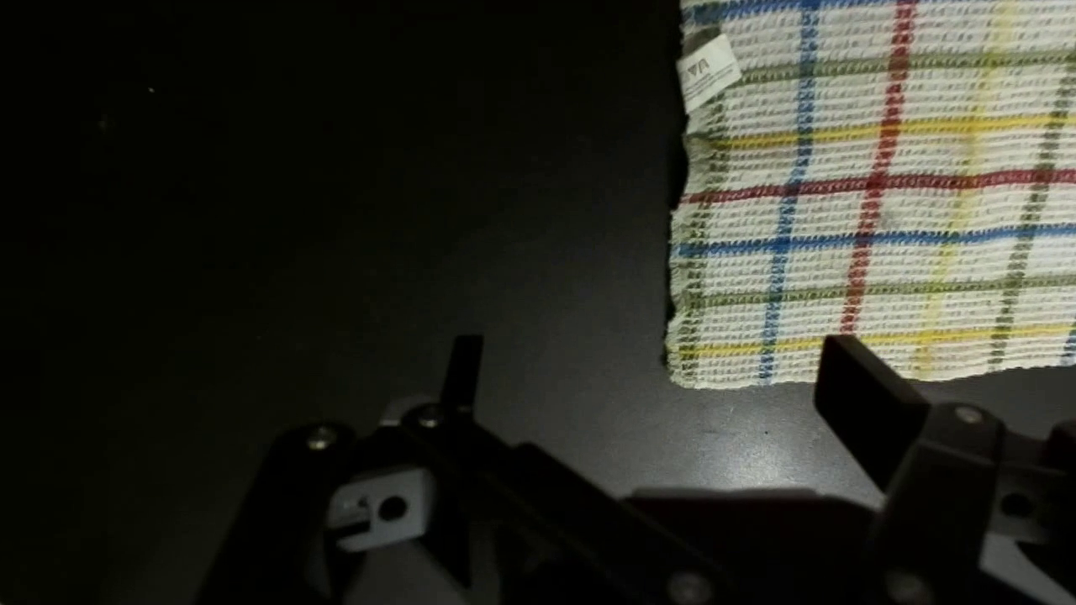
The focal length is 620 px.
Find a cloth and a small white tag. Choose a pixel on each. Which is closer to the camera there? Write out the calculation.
Cloth: pixel (876, 211), depth ≈ 30.4 cm
Small white tag: pixel (708, 68), depth ≈ 27.0 cm
Compare the depths: 27.0 < 30.4
Closer to the camera: small white tag
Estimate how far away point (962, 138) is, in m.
0.289
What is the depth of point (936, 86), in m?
0.281
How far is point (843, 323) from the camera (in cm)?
32.7
